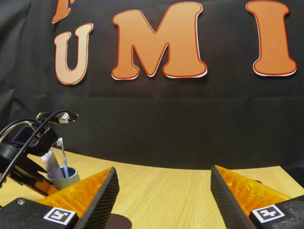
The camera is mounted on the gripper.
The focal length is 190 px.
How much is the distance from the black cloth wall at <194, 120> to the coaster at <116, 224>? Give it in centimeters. 40.7
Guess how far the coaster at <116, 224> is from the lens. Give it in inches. 12.5
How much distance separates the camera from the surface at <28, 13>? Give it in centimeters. 82.6
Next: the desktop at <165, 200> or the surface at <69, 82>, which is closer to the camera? desktop at <165, 200>
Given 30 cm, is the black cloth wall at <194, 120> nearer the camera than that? No.
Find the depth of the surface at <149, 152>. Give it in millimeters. 662
